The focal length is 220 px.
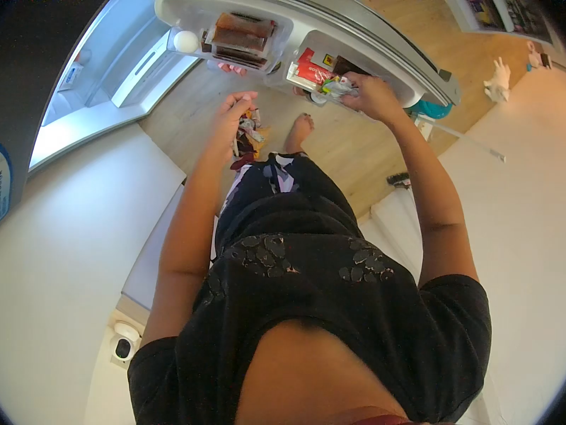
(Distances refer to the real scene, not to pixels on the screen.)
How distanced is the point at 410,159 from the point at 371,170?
3.637 feet

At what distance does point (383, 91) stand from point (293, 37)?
163mm

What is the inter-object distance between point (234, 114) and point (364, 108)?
211 mm

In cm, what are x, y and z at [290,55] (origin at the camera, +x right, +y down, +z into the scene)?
(1.7, -27.4, 31.0)

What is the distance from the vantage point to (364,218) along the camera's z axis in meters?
1.438

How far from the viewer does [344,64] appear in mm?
345

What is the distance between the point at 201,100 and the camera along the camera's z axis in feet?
3.195

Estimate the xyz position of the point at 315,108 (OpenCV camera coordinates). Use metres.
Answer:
(0.181, -0.562, 1.072)

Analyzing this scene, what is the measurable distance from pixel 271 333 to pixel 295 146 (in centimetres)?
103.9

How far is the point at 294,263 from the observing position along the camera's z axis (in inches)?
7.68

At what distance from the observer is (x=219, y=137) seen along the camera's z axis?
30.5 centimetres

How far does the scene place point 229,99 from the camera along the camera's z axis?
1.040 feet

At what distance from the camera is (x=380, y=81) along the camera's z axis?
28.4 cm

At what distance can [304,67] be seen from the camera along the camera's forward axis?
35.1 centimetres

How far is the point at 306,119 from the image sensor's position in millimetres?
1045

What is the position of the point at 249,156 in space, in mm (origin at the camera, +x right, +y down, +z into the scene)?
(-56, -95, 358)
